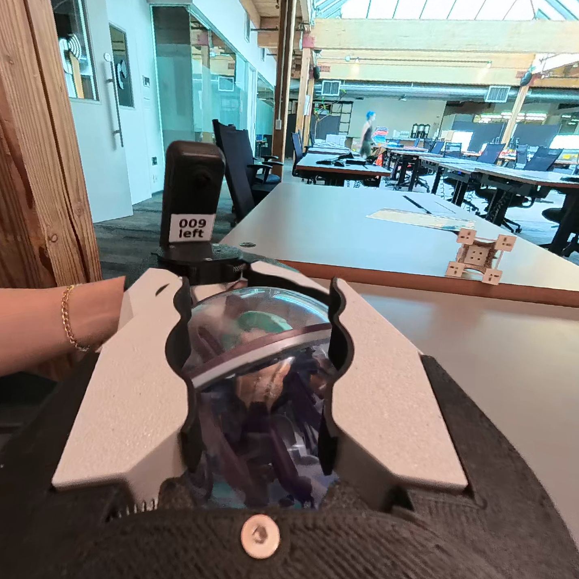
camera to the spot at (481, 179) distance pls
Answer:
374.4 centimetres.
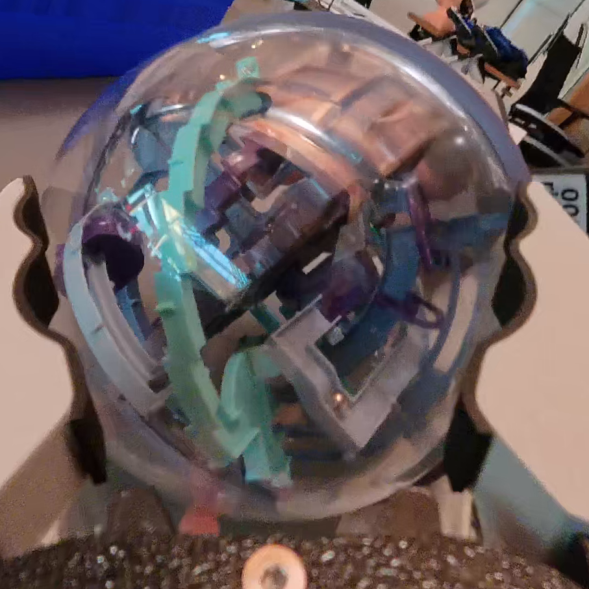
camera to the spot at (25, 362) distance pls
Answer:
7.8 centimetres.
